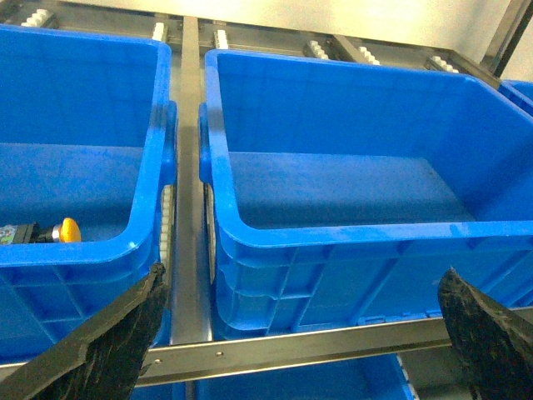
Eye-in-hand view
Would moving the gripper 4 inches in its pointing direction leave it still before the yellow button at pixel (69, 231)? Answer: yes
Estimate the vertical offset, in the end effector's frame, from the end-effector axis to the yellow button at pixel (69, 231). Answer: You'd move 4.9 inches down.
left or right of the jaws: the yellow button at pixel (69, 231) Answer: That's left.
